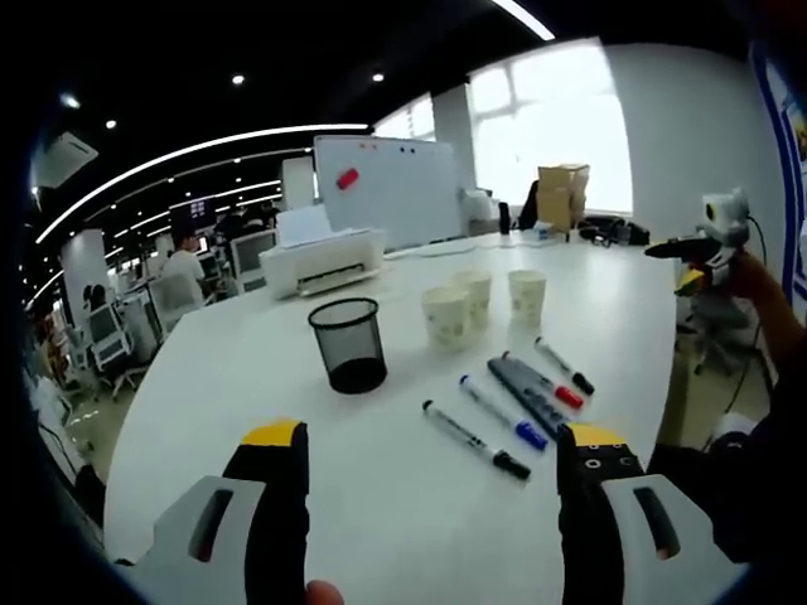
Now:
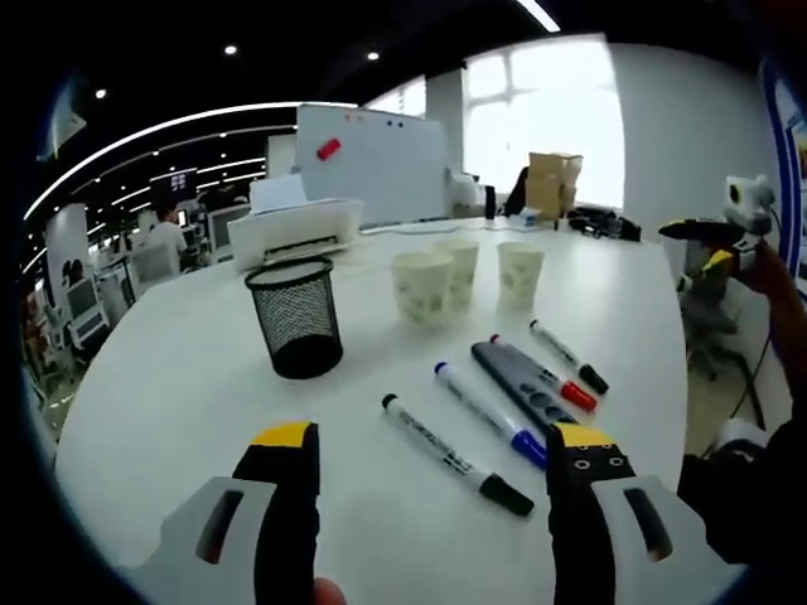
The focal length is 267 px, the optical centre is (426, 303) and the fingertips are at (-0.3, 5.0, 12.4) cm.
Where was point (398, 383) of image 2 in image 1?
[433, 392]
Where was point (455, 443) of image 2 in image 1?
[476, 432]
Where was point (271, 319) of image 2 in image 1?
[330, 349]
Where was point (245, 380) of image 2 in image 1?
[303, 396]
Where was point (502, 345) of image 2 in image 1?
[511, 360]
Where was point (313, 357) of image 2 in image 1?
[363, 375]
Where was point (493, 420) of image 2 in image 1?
[502, 415]
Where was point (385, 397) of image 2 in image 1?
[424, 402]
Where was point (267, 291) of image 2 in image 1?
[328, 330]
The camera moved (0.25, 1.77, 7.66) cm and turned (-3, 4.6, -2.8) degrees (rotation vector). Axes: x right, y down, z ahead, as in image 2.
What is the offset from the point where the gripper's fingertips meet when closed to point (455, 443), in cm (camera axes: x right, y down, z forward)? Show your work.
Same point in image 1: (476, 432)
Lens distortion: too large to triangulate
Estimated depth ≈ 16.7 cm
Right of the camera ≈ 2.0 cm
Down from the camera ≈ 9.7 cm
Offset = (right, down, depth) − fingertips = (2.0, 9.7, 16.7) − (-0.3, 5.0, 12.4) = (2.3, 4.7, 4.3) cm
Is that point where the fingertips would close? no
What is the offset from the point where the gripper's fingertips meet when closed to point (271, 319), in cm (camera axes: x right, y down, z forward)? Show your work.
Same point in image 1: (330, 349)
Lens distortion: too large to triangulate
Estimated depth ≈ 20.3 cm
Right of the camera ≈ -13.5 cm
Down from the camera ≈ 1.4 cm
Offset = (right, down, depth) − fingertips = (-13.5, 1.4, 20.3) − (-0.3, 5.0, 12.4) = (-13.2, -3.6, 7.9) cm
Is that point where the fingertips would close? no
